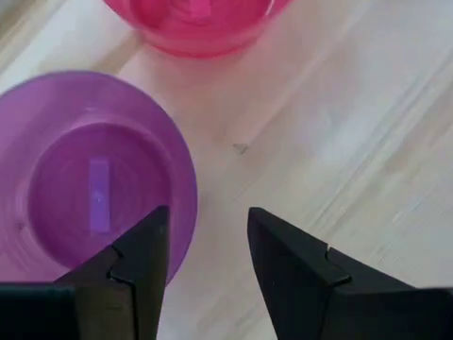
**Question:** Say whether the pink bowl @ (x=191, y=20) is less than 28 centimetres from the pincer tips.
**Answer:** Yes

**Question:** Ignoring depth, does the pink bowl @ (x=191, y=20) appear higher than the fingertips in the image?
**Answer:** Yes

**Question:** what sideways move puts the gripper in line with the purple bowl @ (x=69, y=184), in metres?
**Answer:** Left 0.078 metres

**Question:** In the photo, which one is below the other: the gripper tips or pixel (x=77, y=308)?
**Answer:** Pixel (x=77, y=308)

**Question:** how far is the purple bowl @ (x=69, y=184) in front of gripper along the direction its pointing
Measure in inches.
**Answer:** 2.8 inches

